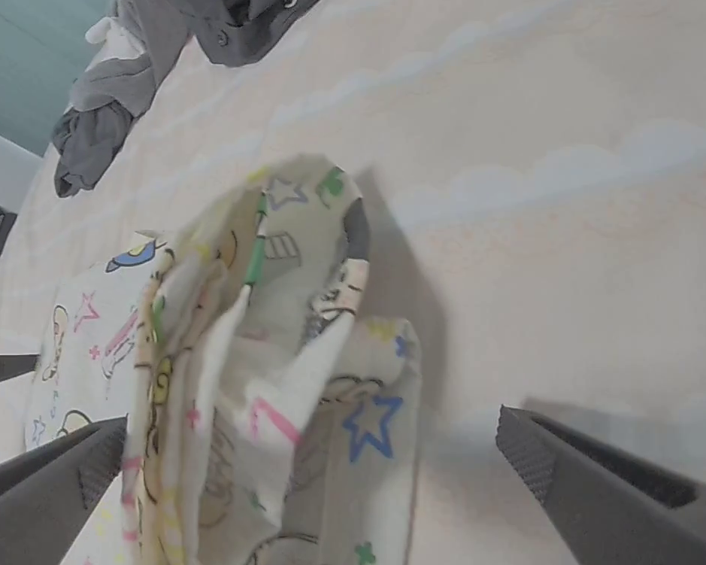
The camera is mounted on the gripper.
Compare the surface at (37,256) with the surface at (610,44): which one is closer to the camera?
the surface at (610,44)
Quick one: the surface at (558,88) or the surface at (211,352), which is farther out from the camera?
the surface at (558,88)
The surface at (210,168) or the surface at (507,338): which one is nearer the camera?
the surface at (507,338)
